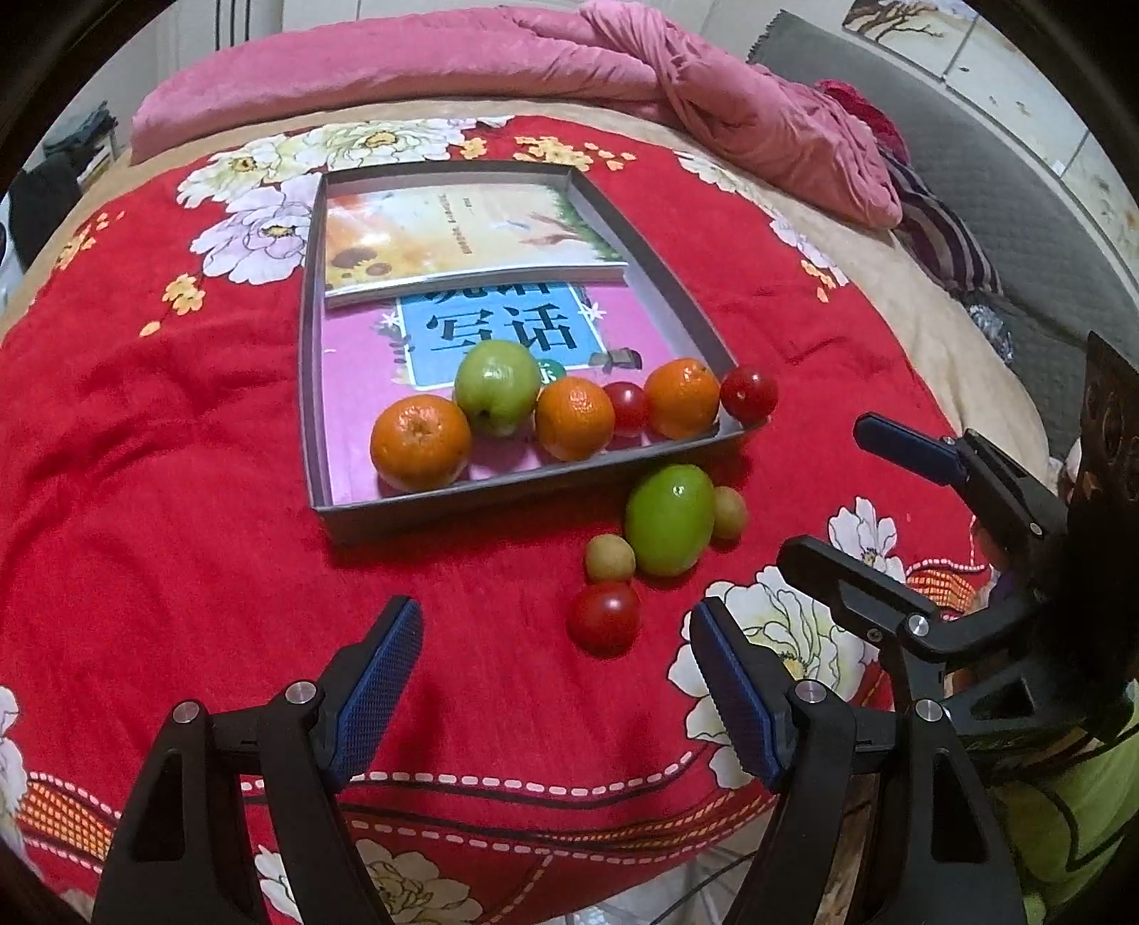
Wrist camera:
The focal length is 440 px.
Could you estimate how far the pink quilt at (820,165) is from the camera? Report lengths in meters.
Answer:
0.501 meters
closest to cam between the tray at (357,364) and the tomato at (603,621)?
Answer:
the tomato
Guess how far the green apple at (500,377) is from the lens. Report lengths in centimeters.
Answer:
17.7 centimeters
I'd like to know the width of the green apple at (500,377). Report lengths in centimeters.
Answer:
3.6 centimeters
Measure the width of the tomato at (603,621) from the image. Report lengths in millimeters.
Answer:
30 millimeters
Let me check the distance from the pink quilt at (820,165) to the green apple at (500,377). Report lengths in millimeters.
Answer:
764 millimeters
